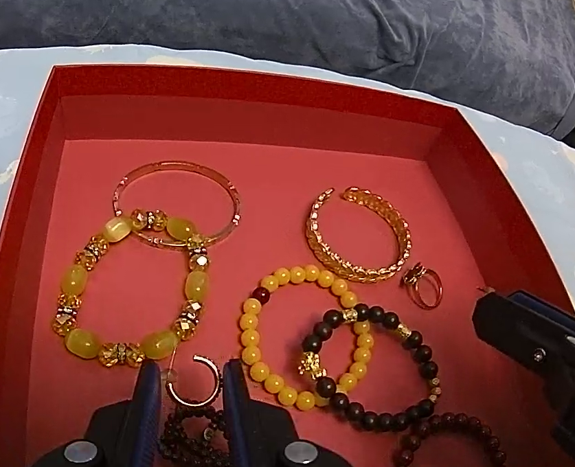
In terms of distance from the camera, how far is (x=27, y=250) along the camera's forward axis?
13.7cm

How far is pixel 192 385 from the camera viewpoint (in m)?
0.150

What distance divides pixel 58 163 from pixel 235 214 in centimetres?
9.5

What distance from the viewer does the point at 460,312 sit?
0.213m

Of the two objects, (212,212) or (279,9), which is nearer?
(212,212)

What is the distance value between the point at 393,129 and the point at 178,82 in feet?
0.442

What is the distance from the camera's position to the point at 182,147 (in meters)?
0.226

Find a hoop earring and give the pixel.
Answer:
(198, 384)

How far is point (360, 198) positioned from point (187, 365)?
135mm

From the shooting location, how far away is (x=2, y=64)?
0.797 ft

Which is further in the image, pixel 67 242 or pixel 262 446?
pixel 67 242

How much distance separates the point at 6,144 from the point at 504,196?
28.3 centimetres

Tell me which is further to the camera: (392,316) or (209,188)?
(209,188)

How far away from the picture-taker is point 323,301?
0.629 ft

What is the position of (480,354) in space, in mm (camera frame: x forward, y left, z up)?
(200, -104, -60)

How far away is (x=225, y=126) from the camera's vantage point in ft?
0.751

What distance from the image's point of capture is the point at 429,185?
271mm

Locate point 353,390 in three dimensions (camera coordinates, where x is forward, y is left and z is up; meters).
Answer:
(0.168, -0.030, -0.064)
